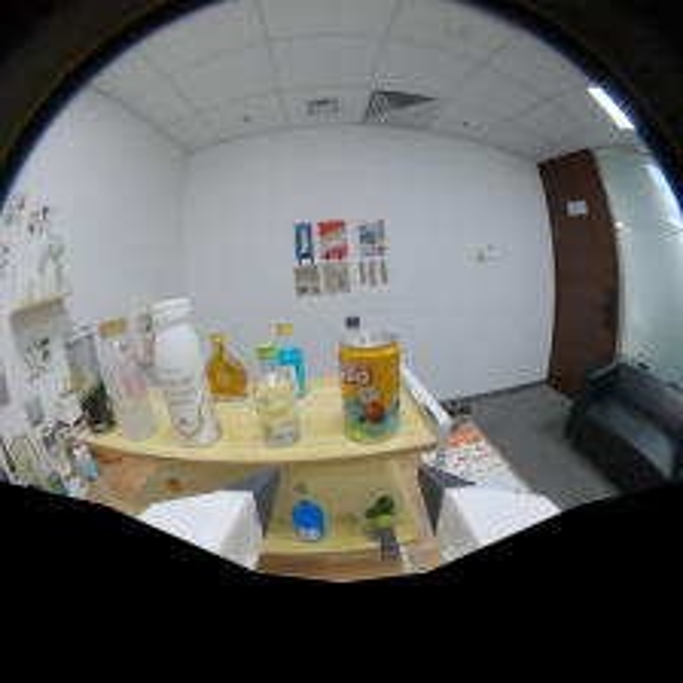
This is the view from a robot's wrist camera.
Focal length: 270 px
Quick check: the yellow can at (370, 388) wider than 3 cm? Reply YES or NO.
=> YES
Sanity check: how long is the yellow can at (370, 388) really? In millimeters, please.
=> about 99 mm
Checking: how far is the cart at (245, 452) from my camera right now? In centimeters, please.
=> about 23 cm
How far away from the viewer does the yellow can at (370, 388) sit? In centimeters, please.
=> about 22 cm
